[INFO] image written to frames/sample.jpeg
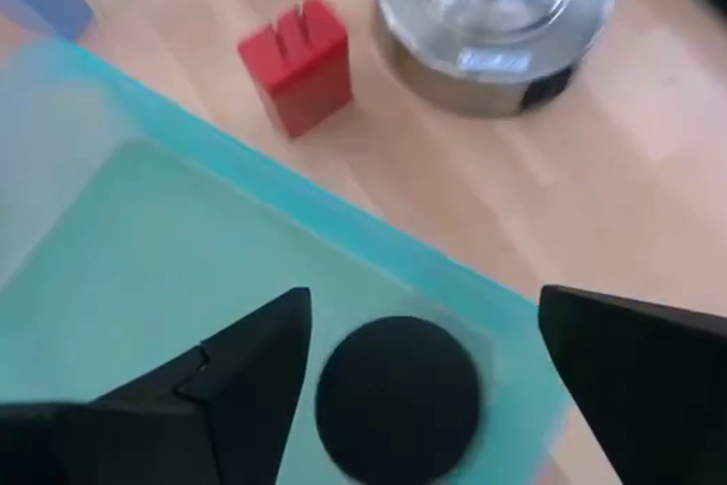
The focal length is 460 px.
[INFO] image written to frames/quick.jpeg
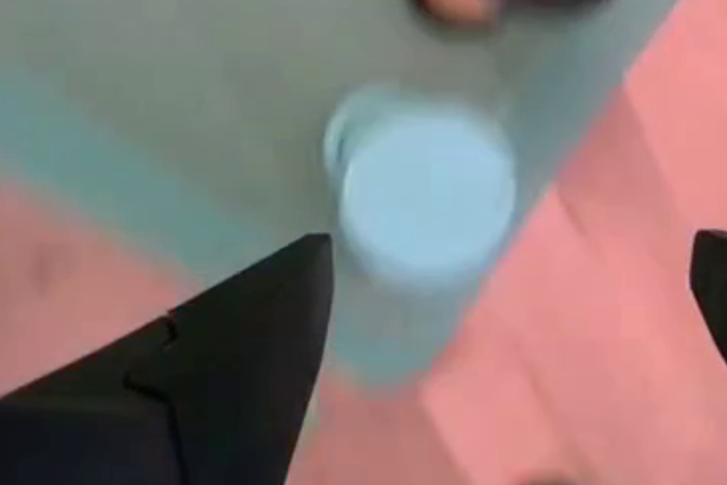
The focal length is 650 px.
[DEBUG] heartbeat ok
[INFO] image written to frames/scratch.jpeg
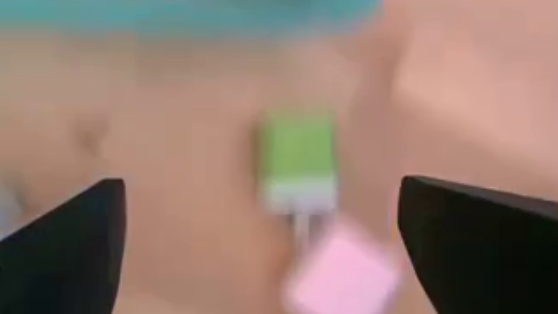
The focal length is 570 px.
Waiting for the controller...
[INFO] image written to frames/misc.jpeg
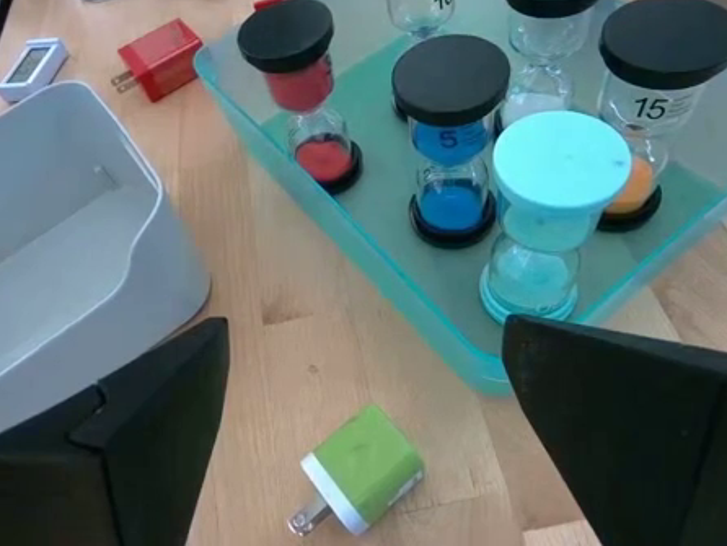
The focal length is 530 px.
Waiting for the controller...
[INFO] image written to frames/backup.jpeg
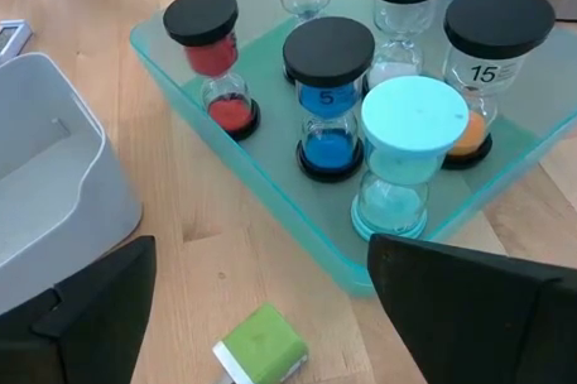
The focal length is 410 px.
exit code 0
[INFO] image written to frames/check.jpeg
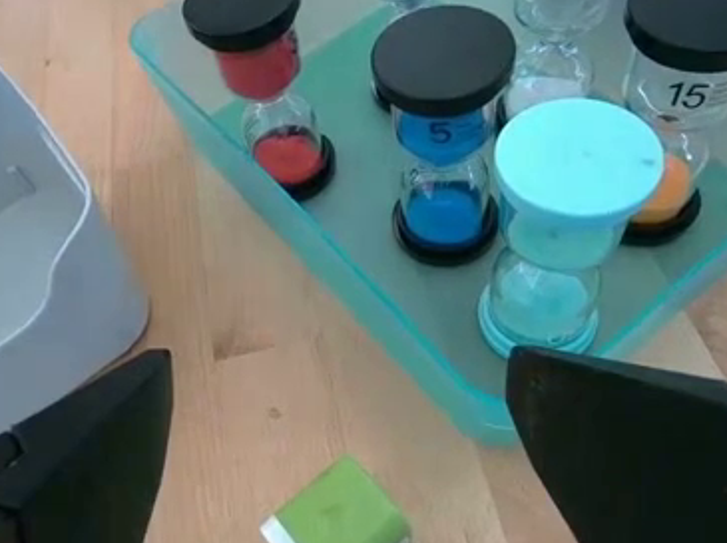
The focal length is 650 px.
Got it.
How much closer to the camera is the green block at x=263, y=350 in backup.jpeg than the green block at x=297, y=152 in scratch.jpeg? 4.2 centimeters
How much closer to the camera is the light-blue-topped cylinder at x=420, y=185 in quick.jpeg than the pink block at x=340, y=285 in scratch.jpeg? 8.8 centimeters
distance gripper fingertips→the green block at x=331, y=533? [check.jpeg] 11.3 centimeters
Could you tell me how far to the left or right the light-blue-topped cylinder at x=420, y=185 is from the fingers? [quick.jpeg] Left: 2.1 centimeters
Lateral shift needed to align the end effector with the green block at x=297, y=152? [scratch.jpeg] Right: 2.3 centimeters
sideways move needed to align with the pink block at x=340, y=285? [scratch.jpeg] Right: 4.3 centimeters
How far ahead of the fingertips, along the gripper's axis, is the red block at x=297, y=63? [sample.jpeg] 12.1 centimeters
